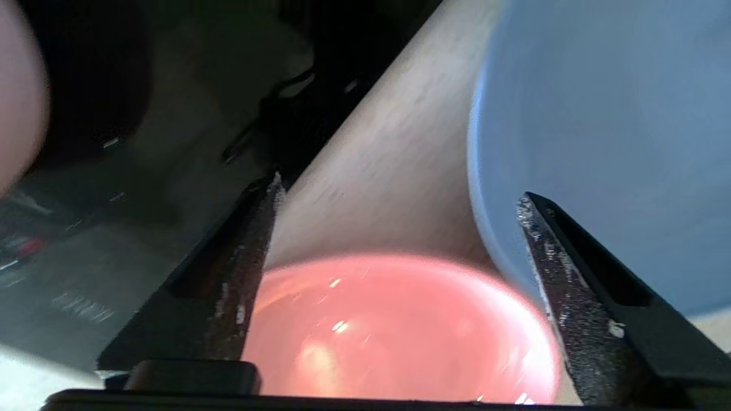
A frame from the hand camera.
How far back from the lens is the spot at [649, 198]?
around 0.181 m

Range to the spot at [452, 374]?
around 0.215 m

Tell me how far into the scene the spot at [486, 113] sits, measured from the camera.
around 0.142 m

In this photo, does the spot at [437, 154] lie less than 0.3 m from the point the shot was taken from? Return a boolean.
true

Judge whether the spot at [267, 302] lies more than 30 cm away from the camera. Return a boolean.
false

